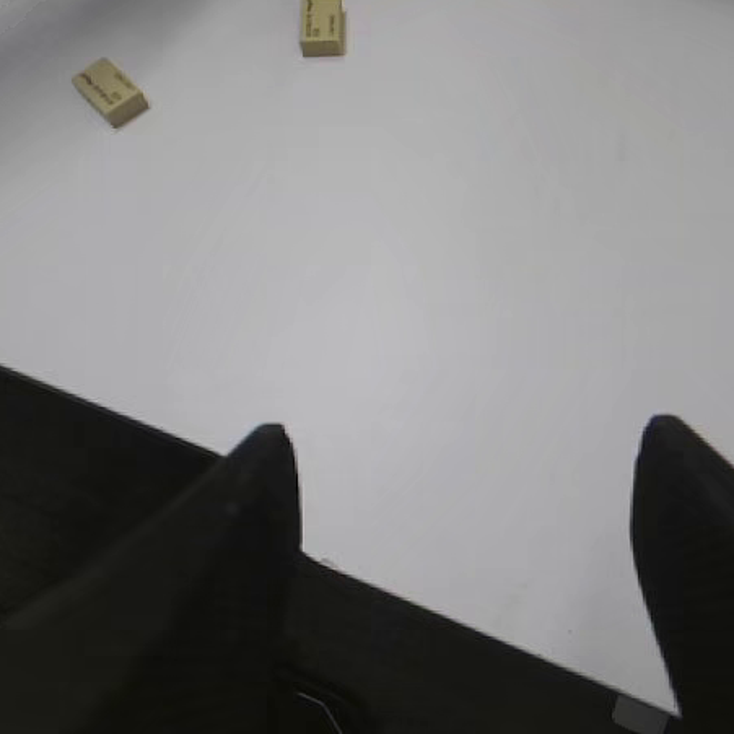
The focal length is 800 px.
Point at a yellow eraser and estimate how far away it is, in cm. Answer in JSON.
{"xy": [108, 90], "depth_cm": 39.8}
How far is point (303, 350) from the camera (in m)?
0.350
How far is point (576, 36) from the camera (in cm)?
43.0
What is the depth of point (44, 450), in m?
1.049
